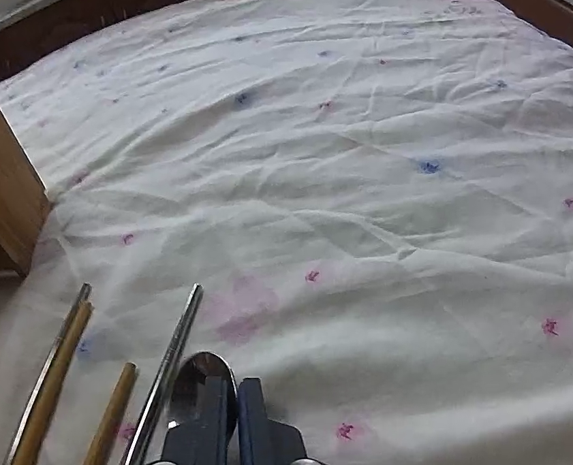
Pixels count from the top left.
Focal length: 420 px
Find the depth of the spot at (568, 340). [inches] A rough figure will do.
5 in
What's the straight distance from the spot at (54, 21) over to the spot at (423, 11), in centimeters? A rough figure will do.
112 cm
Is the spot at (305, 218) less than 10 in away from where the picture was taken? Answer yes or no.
yes
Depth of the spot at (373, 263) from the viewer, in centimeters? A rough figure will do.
16 cm
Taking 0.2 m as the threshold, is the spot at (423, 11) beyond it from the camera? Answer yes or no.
yes
